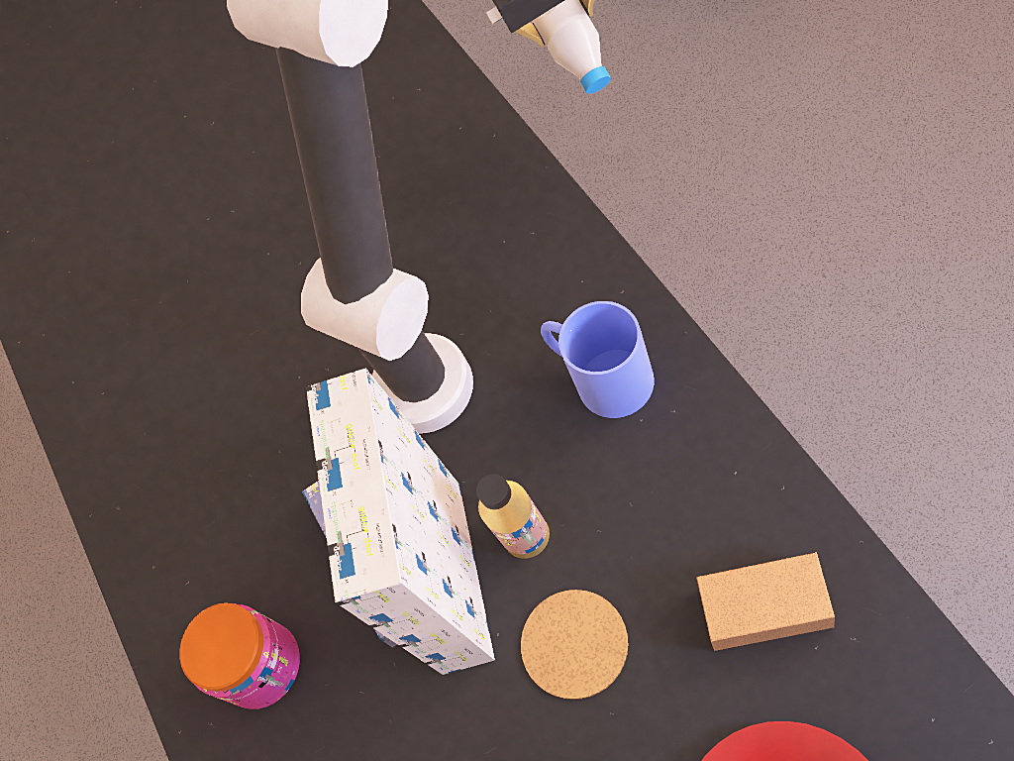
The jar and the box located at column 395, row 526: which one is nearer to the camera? box
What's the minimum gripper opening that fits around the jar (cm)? 11.9
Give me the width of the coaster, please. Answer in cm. 10.3
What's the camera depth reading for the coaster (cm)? 106.3
